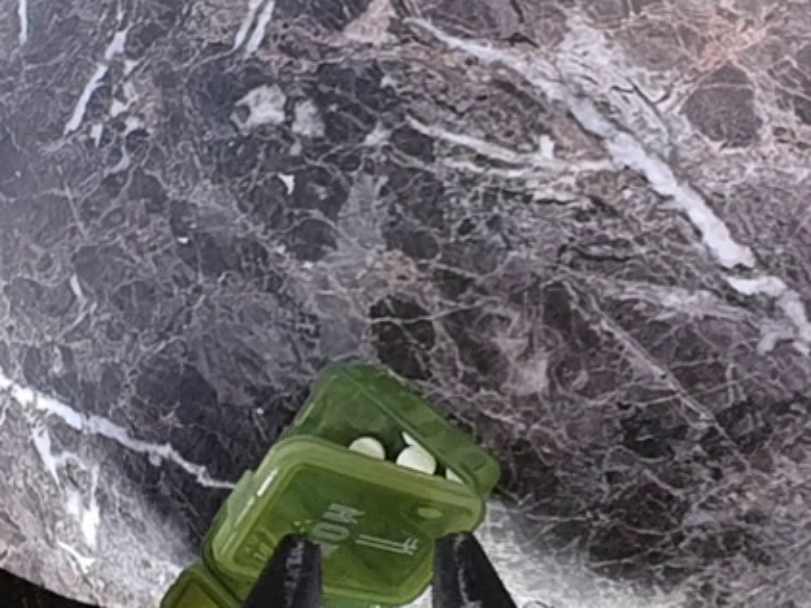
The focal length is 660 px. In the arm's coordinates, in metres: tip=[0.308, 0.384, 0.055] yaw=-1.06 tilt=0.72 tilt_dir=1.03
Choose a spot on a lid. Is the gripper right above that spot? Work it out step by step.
Lid: pixel (377, 514)
Going straight down, the gripper lands at: (408, 537)
Error right in the image ≈ -0.006 m
Error up in the image ≈ 0.003 m
Image right, in the arm's axes = (cos(yaw), sin(yaw)) = (cos(-1.06), sin(-1.06)) = (0.489, -0.872)
Image up, in the arm's axes = (-sin(yaw), cos(yaw)) = (0.872, 0.489)
Move = error right * image right + error up * image up = -0.006 * (0.489, -0.872) + 0.003 * (0.872, 0.489) = (0.000, 0.007) m
Target = tip + move = (0.308, 0.384) + (0.000, 0.007) = (0.308, 0.391) m
Distance to move = sqrt(0.000^2 + 0.007^2) = 0.007 m
Lined up (within 0.02 m)? 0.007 < 0.02, so yes
